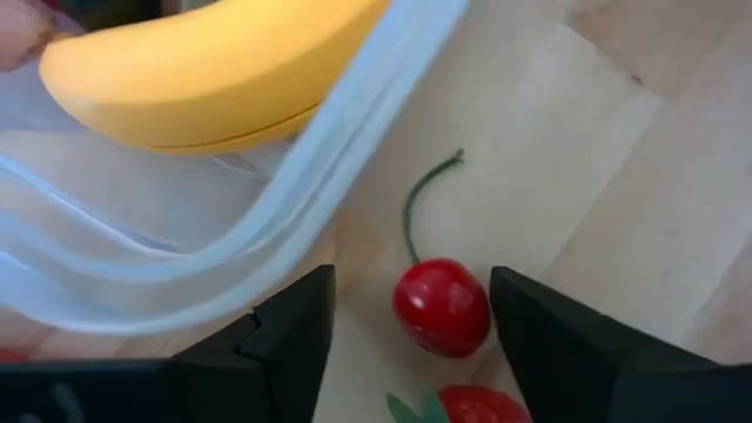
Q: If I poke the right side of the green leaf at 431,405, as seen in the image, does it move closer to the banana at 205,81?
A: yes
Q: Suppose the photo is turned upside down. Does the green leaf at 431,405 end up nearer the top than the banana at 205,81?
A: yes
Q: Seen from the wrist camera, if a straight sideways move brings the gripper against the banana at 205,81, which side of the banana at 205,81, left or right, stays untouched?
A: left
